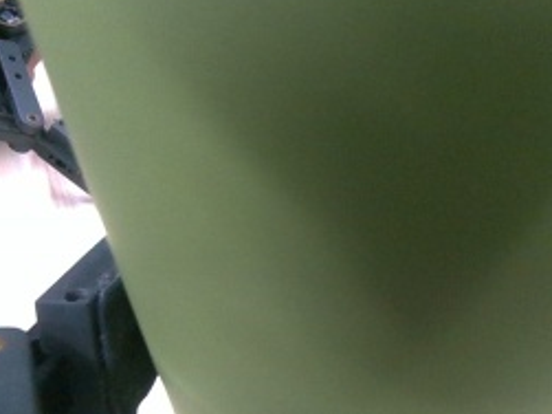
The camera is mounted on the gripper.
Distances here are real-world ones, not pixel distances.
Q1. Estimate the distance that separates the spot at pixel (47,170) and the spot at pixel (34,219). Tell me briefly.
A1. Close to 43 millimeters.

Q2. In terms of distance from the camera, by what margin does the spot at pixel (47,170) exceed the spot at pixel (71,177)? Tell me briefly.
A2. About 35 millimeters further away.

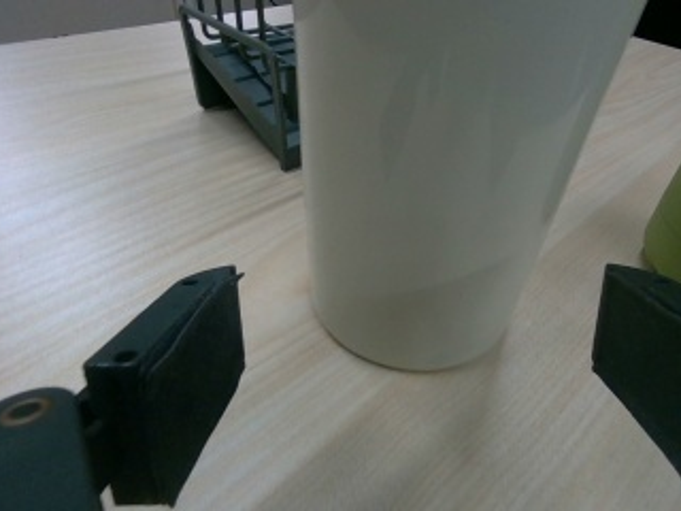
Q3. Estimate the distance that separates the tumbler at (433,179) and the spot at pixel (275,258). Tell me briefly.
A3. Close to 102 millimeters.

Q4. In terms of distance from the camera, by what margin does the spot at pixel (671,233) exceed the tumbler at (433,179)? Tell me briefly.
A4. About 69 millimeters further away.

